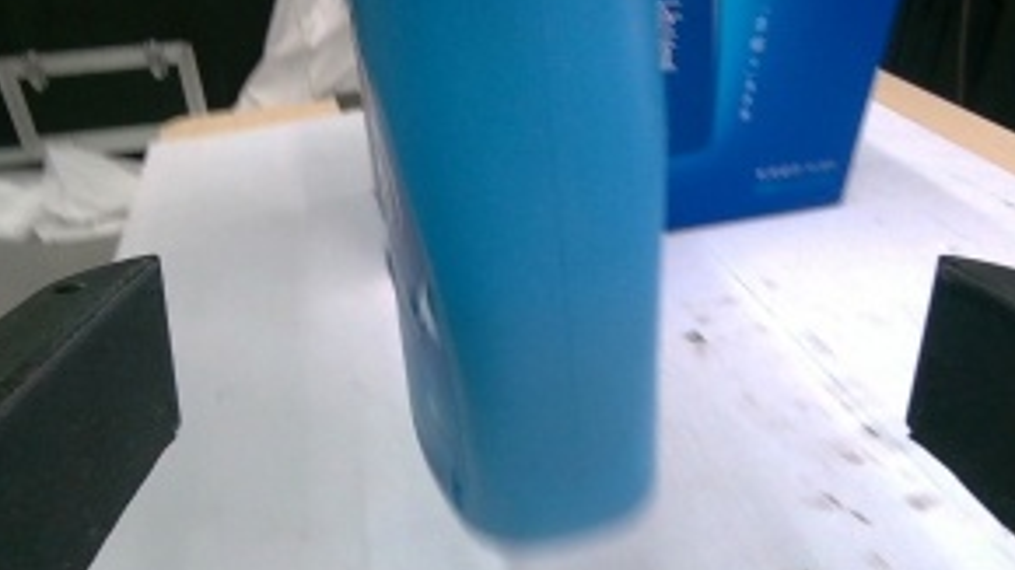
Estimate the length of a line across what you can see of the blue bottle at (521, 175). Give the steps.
True span ≈ 3.8 cm
Edge pixels: (384, 182), (664, 168)
Span in the image = √((664 - 384)² + (182 - 168)²) = 280 px
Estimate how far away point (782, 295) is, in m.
0.347
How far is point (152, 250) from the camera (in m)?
0.405
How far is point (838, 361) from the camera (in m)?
0.307
